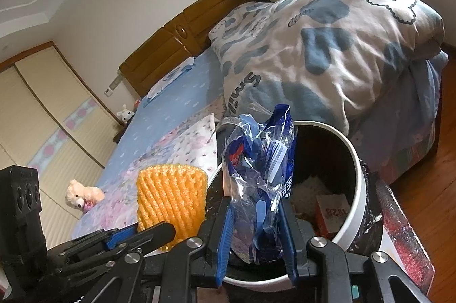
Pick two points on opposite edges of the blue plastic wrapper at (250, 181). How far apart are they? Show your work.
Physical span ~ 3.8 cm
Endpoints: (225, 180), (290, 185)
Apparent span = sqrt((290 - 225)**2 + (185 - 180)**2) = 65 px
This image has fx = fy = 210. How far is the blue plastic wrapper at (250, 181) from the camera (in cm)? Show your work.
Distance from the camera = focal length * physical span / apparent span = 210 * 3.8 / 65 = 12.3 cm
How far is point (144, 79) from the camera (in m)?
2.17
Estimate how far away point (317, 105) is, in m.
0.33
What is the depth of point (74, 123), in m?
1.71
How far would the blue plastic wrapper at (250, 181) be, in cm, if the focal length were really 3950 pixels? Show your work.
Distance from the camera = focal length * physical span / apparent span = 3950 * 3.8 / 65 = 230.9 cm
